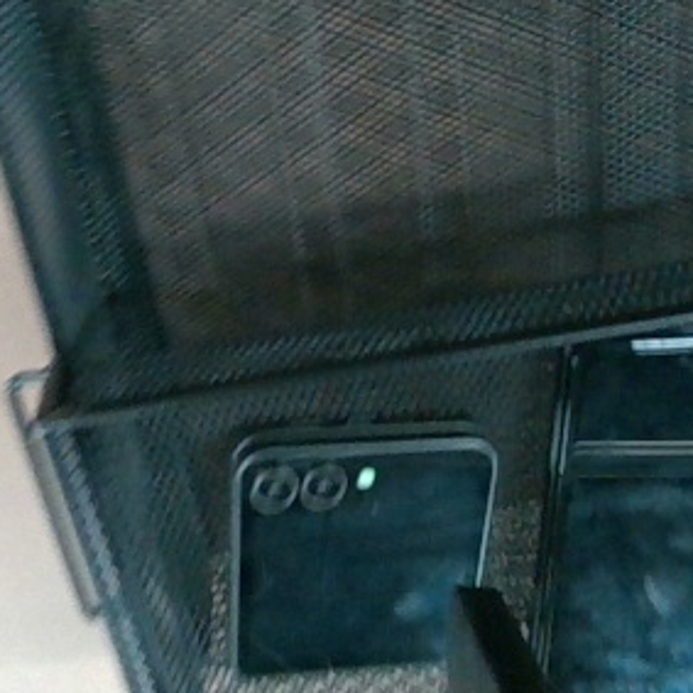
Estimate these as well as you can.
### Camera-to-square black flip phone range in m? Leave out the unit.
0.266

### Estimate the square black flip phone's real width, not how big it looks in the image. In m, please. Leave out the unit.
0.071

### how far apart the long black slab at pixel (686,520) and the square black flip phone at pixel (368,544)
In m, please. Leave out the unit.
0.091

